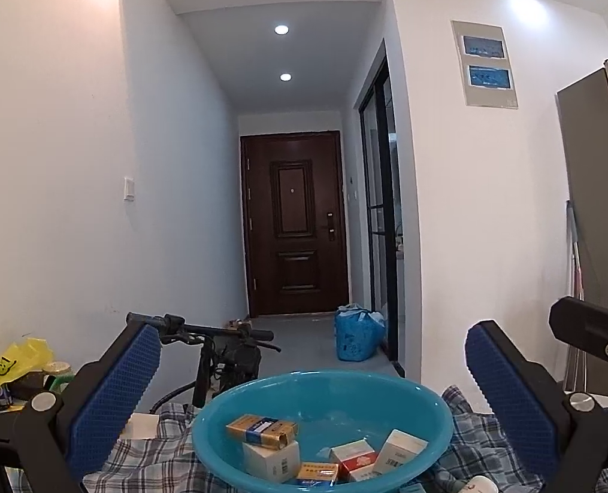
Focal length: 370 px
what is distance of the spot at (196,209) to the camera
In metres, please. Approximately 2.434 m.
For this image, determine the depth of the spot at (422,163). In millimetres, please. The depth is 1650 mm.
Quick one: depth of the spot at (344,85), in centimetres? Depth: 339.9 cm.
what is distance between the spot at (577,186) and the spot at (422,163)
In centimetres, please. Approximately 92.5 cm.
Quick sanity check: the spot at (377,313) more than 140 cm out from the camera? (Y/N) Y
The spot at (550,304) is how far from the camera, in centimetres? 168.7 cm from the camera.
